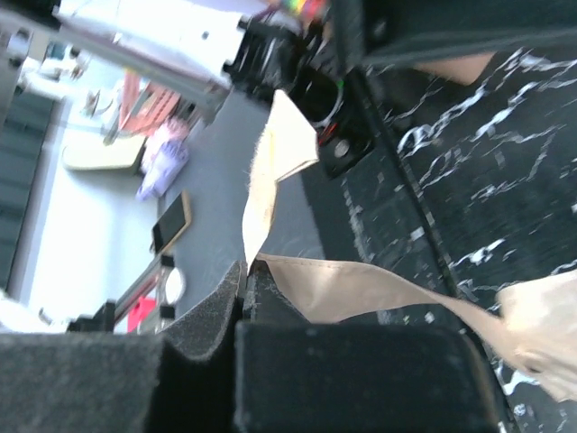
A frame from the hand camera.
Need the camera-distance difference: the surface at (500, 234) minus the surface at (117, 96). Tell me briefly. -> Approximately -979 millimeters.
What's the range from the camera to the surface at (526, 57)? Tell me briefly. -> Approximately 326 millimeters.
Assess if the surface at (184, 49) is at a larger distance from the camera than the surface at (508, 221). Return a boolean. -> true
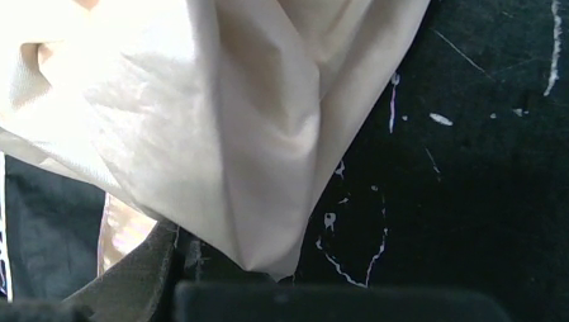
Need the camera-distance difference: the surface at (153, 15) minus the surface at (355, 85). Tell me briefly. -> Approximately -34 millimeters.
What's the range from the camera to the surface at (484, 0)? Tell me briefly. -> Approximately 102 millimeters.
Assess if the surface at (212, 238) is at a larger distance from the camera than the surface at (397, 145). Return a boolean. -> false
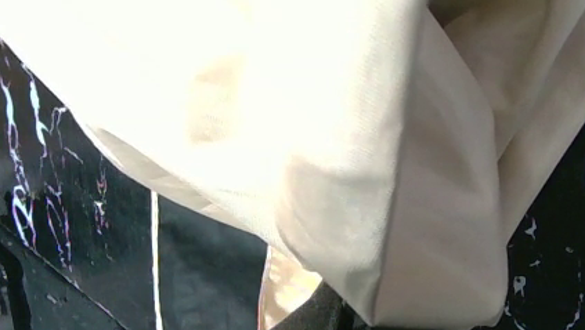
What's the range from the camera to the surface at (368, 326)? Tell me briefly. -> Approximately 91 millimeters.
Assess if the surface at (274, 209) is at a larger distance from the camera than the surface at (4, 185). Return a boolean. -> false
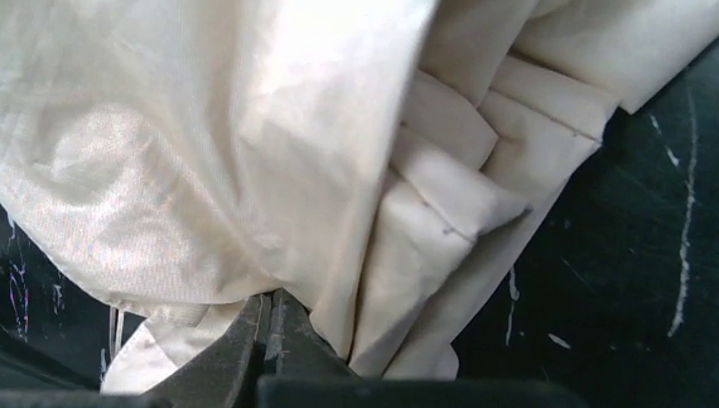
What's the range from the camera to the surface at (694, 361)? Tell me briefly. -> Approximately 98 millimeters.
